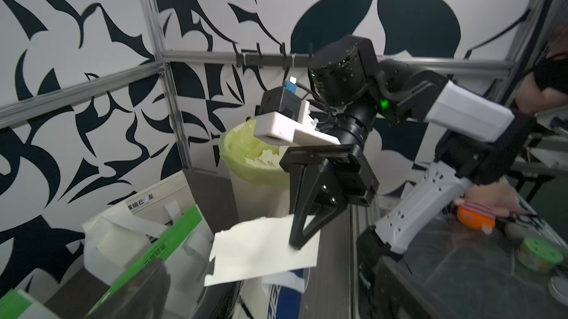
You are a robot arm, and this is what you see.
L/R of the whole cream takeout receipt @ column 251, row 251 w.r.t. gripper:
left
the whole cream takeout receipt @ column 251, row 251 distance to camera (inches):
8.1
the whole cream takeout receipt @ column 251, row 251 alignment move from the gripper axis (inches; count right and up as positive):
(-0.6, -3.4)
